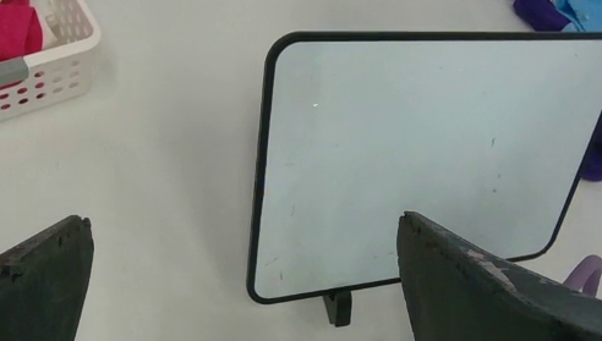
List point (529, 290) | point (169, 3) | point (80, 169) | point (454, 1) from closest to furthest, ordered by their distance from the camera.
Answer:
point (529, 290) → point (80, 169) → point (169, 3) → point (454, 1)

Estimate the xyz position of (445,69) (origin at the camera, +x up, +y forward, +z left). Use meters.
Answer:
(0.069, 0.367, -0.097)

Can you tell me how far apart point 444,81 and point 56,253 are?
1.012ft

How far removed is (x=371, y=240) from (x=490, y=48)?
0.537 feet

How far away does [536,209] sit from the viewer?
18.86 inches

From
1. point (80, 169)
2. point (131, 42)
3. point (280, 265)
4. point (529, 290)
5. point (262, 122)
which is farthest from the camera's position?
point (131, 42)

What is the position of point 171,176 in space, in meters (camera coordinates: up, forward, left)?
(-0.005, 0.453, 0.114)

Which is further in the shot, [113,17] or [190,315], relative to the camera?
[113,17]

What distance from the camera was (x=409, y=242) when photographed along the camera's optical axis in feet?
0.46

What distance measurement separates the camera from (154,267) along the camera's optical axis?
41.1 cm

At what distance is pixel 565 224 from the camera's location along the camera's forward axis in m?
0.59

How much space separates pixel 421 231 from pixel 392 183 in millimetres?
270

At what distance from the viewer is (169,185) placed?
1.470 ft

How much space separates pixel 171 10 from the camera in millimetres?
545

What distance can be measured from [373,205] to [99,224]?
216 millimetres

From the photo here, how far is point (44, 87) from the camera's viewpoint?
0.41 meters

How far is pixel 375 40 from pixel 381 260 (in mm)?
184

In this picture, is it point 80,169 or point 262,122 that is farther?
point 80,169

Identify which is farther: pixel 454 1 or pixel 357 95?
pixel 454 1

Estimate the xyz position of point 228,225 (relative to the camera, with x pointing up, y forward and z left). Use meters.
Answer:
(-0.047, 0.450, 0.063)

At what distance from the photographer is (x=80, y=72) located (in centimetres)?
42.6

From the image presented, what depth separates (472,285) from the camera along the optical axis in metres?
0.10

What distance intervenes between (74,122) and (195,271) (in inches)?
6.65
